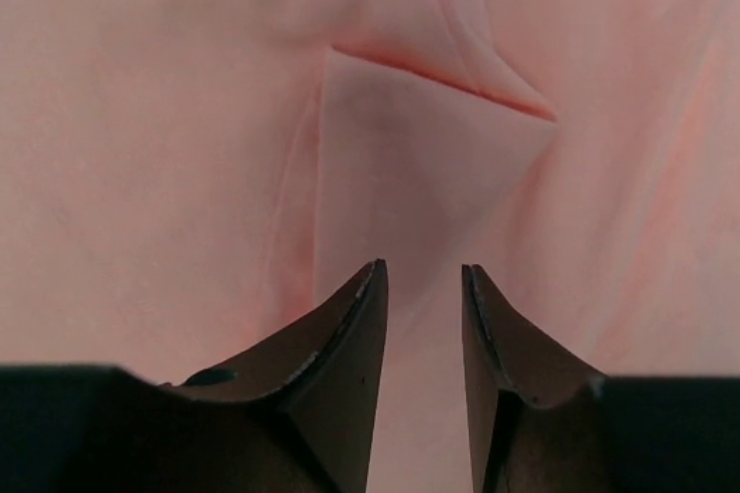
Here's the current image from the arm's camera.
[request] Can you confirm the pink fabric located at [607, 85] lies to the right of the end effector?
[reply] yes
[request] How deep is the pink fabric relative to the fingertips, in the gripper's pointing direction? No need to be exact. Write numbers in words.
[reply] three inches
